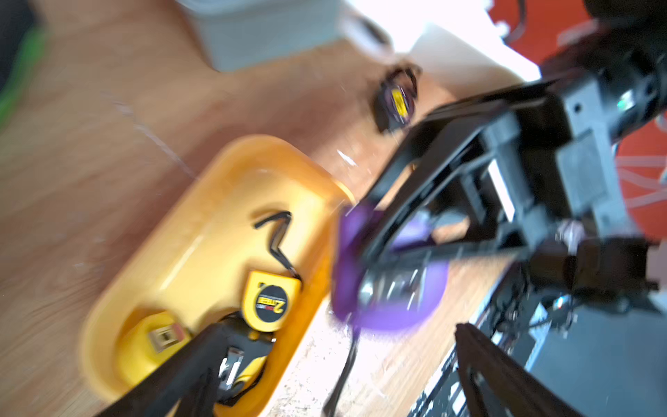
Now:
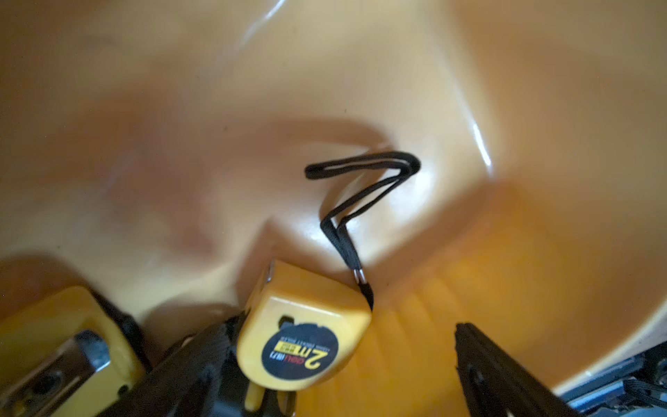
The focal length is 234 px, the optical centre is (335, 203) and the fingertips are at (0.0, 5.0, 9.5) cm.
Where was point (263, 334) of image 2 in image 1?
[253, 294]
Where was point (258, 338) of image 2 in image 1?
[250, 297]
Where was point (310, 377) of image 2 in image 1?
[277, 322]
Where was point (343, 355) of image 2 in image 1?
[290, 305]
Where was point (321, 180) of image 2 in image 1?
[261, 230]
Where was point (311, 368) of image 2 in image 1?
[277, 312]
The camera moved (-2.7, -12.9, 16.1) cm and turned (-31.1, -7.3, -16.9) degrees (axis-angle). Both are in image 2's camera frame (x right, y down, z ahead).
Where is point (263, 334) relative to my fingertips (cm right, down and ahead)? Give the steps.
In image 1: (253, 294)
Lens distortion: small
Corrected for the turn = (253, 294) rotated by (31.1, 7.3, 16.9) degrees = (285, 142)
Shift in y = 142 - 334 = -192 px
Pixels from centre = 142 - 203 = -61 px
Depth = (focal length * move down - pixels from centre * move ahead) / shift = (234 * (-12.9) - (-61) * 16.1) / (-192) = (-3018.6 - (-982.1)) / (-192) = -2036.5 / (-192) = 10.6 cm
Right of the camera ~ -3.3 cm
Down from the camera ~ 5.6 cm
Offset = (right, down, depth) - fingertips = (-3.3, 5.6, 10.6) - (0.0, 5.0, 9.5) = (-3.3, 0.6, 1.1) cm
Between the fingers? maybe
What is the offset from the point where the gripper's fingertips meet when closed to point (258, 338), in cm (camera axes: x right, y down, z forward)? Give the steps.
In image 1: (250, 297)
Lens distortion: small
Corrected for the turn = (250, 297) rotated by (31.1, 7.3, 16.9) degrees = (282, 143)
Shift in y = 143 - 338 = -195 px
Pixels from centre = 143 - 203 = -60 px
Depth = (focal length * move down - pixels from centre * move ahead) / shift = (234 * (-12.9) - (-60) * 16.1) / (-195) = (-3018.6 - (-966)) / (-195) = -2052.6 / (-195) = 10.5 cm
Right of the camera ~ -3.5 cm
Down from the camera ~ 5.7 cm
Offset = (right, down, depth) - fingertips = (-3.5, 5.7, 10.5) - (0.0, 5.0, 9.5) = (-3.5, 0.7, 1.0) cm
Between the fingers? maybe
